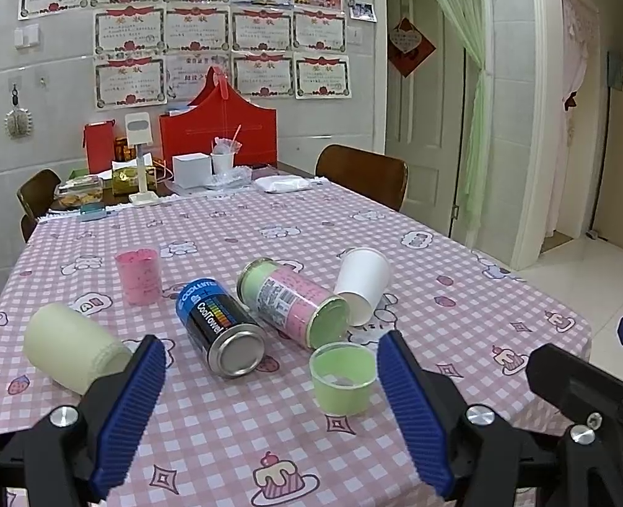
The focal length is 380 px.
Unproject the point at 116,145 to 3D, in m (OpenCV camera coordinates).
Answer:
(-0.669, -0.374, 1.162)

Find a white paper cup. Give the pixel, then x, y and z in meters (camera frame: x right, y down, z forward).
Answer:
[363, 284], at (0.062, 0.037, 0.454)

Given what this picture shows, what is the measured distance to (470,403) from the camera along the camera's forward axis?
34.0cm

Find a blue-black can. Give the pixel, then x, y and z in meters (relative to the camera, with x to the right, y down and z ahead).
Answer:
[222,327], at (-0.083, 0.070, 0.347)

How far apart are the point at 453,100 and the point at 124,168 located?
2091mm

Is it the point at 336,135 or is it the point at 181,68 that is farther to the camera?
the point at 336,135

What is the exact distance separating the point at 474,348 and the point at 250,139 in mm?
1105

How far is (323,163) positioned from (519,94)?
1.529 metres

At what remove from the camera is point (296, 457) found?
28.4 cm

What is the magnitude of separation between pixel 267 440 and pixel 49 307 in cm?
25.2

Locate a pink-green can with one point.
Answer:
(295,305)

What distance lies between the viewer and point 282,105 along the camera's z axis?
1.531 m

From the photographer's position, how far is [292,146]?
1.626m

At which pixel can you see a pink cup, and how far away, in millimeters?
(138, 276), 460 millimeters

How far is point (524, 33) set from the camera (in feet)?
5.790

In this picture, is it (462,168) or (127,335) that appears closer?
(127,335)

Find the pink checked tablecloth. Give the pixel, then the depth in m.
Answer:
(242, 502), 0.238 m

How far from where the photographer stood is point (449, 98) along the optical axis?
2264 mm

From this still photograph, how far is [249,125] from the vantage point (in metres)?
1.286

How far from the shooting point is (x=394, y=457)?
0.933 feet

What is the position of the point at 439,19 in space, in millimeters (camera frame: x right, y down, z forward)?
(887, -1513, 2072)

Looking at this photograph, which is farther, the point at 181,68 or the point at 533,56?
the point at 533,56

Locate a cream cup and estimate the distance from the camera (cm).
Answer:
[72,348], 29.1 cm
